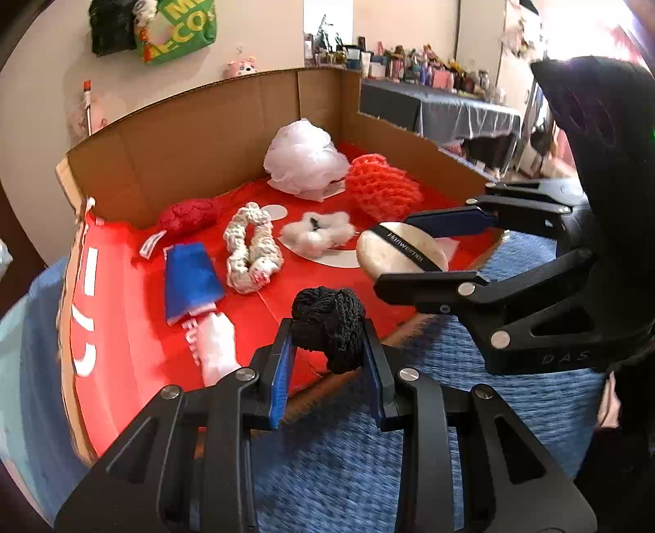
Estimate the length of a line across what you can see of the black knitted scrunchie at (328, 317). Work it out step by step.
True span: about 3.1 cm
Edges: (290, 329), (362, 330)
Apparent span = sqrt((362 - 290)^2 + (330 - 329)^2) = 72 px
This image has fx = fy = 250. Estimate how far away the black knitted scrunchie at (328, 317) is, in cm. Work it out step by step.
Distance from the camera = focal length * true span / apparent span = 250 * 3.1 / 72 = 10.8 cm
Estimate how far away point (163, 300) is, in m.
0.182
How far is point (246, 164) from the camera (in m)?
0.284
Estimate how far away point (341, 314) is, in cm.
10.4
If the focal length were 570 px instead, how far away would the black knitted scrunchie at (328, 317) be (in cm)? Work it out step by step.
Distance from the camera = focal length * true span / apparent span = 570 * 3.1 / 72 = 24.5 cm
